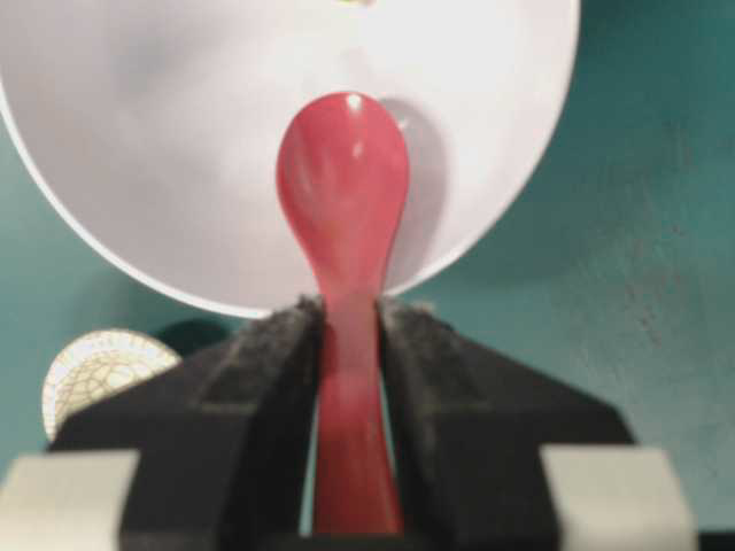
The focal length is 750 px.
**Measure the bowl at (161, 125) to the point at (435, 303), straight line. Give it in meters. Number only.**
0.118

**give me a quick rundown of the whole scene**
A black gripper with pale pads holds a red spoon, with its rounded end over a white bowl. The surface underneath is a worn teal-green. To the lower left there's a round, pale yellowish object with a line pattern, partly hidden by the gripper.

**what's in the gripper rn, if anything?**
a red spoon

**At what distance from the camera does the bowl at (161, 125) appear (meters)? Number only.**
0.257

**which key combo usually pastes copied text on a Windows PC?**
Ctrl+V

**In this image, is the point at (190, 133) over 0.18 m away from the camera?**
Yes

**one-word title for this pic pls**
Utensil

